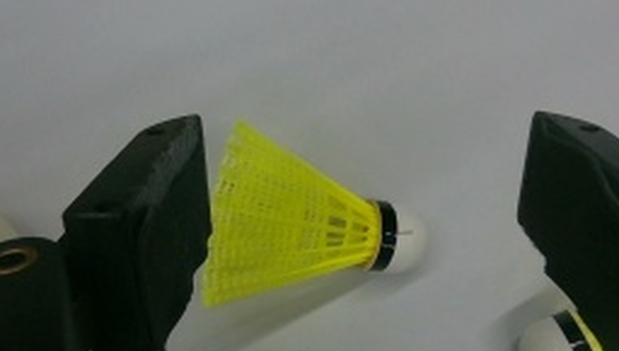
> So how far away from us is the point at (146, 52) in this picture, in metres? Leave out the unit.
0.227
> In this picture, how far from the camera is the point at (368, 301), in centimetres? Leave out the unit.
20.8
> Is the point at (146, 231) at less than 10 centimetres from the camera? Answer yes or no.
yes
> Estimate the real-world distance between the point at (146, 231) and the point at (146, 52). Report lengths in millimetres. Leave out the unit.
169
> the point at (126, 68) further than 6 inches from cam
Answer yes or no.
yes
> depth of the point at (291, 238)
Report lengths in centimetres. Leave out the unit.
16.9
